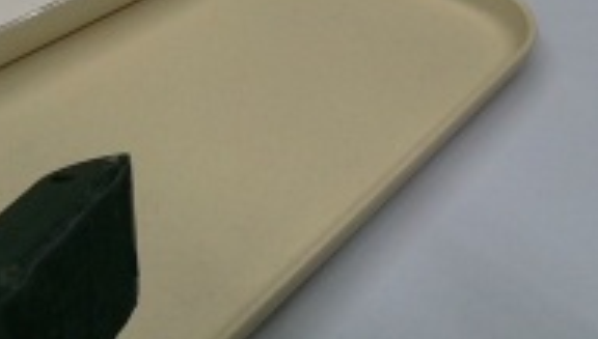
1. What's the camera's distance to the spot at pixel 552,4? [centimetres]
28.6 cm
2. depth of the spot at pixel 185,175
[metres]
0.214 m
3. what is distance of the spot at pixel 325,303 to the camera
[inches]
7.4 in
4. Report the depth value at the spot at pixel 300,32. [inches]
10.4 in
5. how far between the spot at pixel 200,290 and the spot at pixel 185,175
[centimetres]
4.3 cm
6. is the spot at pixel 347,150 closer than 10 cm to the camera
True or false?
false
